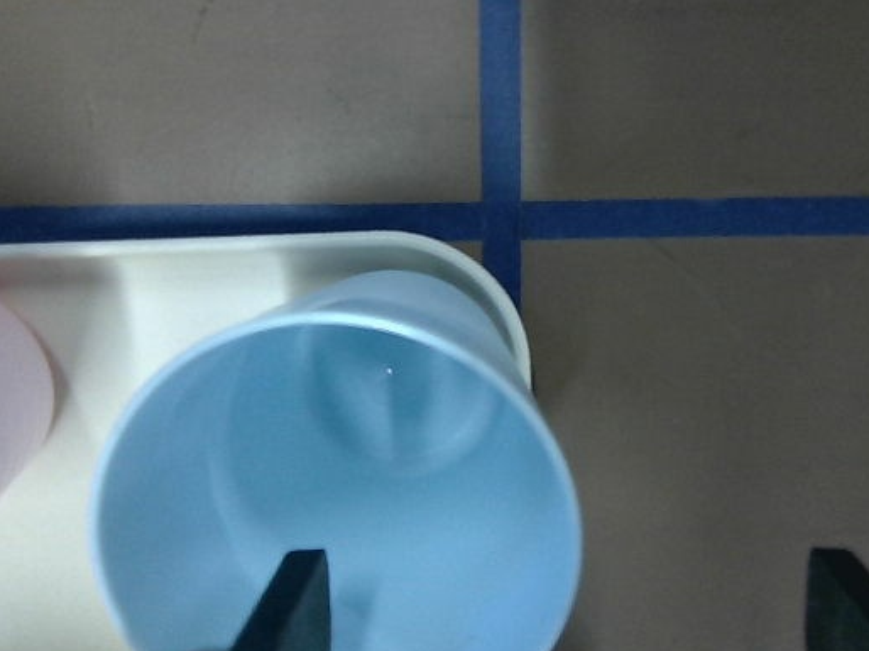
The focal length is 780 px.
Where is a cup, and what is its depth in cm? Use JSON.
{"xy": [362, 423], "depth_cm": 20.6}
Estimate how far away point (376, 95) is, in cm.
18.9
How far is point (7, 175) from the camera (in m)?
0.19
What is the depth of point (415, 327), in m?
0.12
